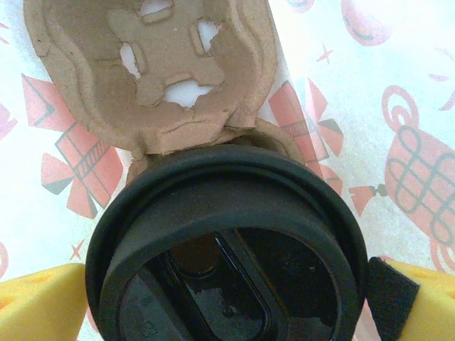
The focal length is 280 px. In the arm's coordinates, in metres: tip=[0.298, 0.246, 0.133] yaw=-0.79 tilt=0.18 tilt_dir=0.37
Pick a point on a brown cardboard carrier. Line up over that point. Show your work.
Brown cardboard carrier: at (78, 37)
Spot straight below the gripper: (228, 276)
Gap right in the picture ≈ -0.058 m
Gap up in the picture ≈ 0.082 m
Picture right, in the arm's axes = (cos(yaw), sin(yaw)) = (cos(-0.79), sin(-0.79)) = (0.704, -0.710)
Picture up, in the arm's axes = (-sin(yaw), cos(yaw)) = (0.710, 0.704)
Move = gap right × picture right + gap up × picture up = -0.058 × (0.704, -0.710) + 0.082 × (0.710, 0.704) = (0.017, 0.099) m
Goal = tip + move = (0.298, 0.246) + (0.017, 0.099) = (0.315, 0.345) m
Distance to move = √(0.017² + 0.099²) = 0.100 m
Already lined up (within 0.02 m)? 0.100 ≥ 0.02, so no
